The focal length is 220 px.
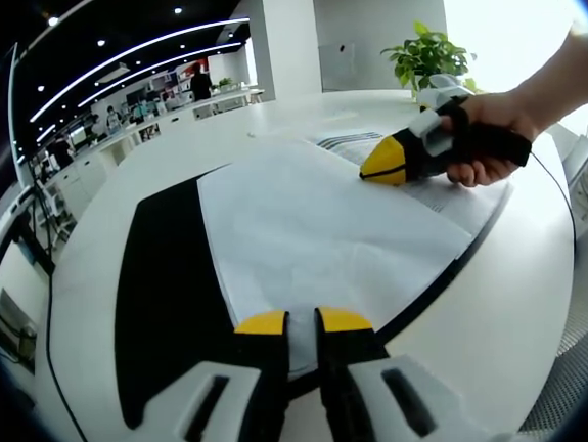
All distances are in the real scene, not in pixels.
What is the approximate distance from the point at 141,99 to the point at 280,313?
6100mm

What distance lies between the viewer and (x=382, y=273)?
0.133 m

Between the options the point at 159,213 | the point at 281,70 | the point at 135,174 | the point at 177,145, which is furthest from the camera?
the point at 281,70

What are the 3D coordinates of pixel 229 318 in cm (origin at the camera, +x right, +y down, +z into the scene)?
(-4.2, 6.4, 12.7)

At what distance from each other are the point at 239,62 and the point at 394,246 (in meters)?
7.179

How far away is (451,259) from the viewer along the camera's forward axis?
0.415 feet

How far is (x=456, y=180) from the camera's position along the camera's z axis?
0.564 feet

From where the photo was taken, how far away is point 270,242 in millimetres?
176

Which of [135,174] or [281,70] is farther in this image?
[281,70]

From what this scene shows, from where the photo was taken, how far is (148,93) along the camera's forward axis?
3769 millimetres

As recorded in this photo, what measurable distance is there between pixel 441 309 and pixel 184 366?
0.553 feet

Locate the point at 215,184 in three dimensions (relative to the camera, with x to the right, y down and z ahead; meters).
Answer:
(-0.108, -0.049, 0.279)

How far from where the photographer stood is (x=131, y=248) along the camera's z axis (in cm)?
19.7

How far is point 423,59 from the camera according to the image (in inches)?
20.14

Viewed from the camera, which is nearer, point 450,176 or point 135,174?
point 450,176

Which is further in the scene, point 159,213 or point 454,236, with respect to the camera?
point 159,213

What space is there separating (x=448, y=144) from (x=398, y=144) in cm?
5.2

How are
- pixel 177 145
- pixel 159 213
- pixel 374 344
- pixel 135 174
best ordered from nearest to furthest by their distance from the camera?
1. pixel 374 344
2. pixel 159 213
3. pixel 135 174
4. pixel 177 145

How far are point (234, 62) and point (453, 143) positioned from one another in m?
7.110

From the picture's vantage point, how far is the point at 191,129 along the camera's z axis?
0.696 metres

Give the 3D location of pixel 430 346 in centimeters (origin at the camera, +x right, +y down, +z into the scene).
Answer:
(7.9, 7.5, 9.2)

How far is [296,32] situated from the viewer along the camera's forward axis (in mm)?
2013

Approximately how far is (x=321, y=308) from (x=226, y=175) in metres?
0.244
